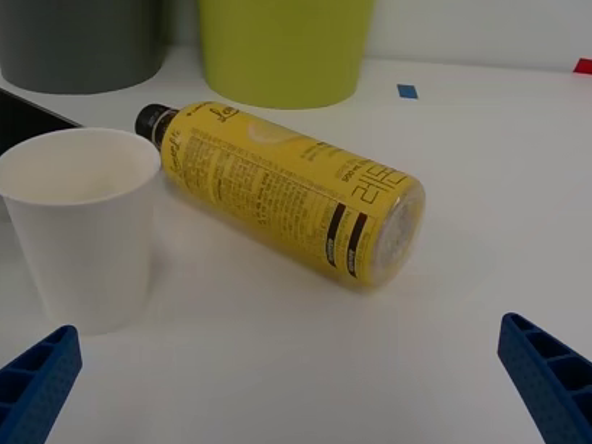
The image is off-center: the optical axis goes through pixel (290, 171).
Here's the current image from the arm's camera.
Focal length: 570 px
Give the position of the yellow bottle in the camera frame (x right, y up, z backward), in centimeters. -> (2.2, -2.0, -29.5)
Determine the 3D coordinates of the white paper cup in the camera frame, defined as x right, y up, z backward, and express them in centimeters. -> (-8.6, -2.0, -23.4)
